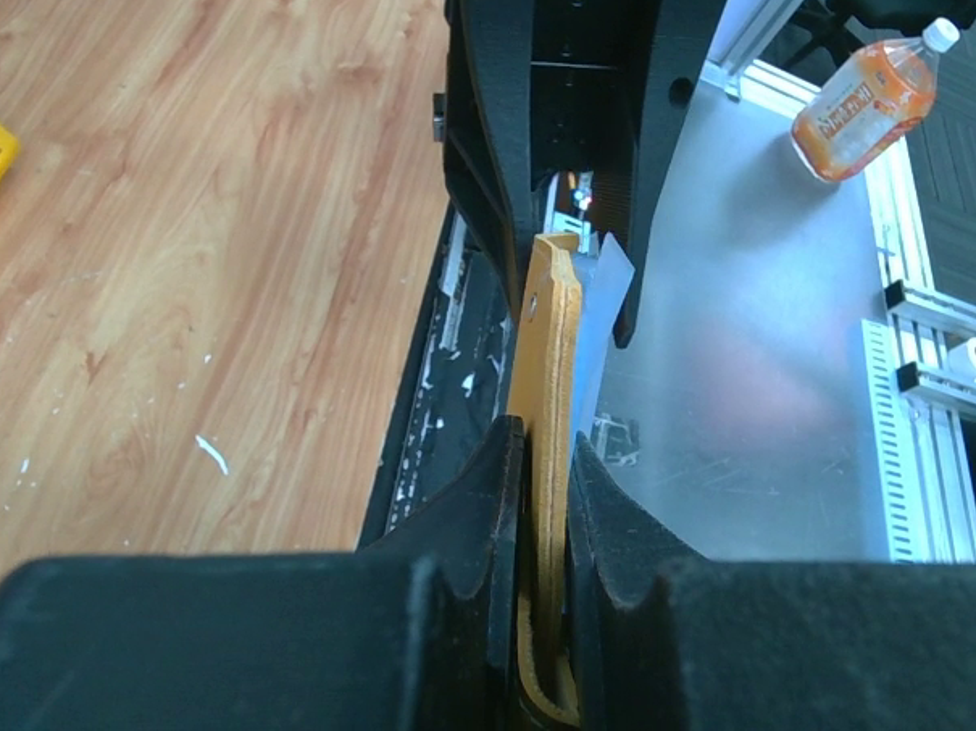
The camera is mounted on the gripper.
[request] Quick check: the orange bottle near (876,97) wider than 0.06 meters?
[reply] Yes
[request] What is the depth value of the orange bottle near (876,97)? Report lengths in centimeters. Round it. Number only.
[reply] 76
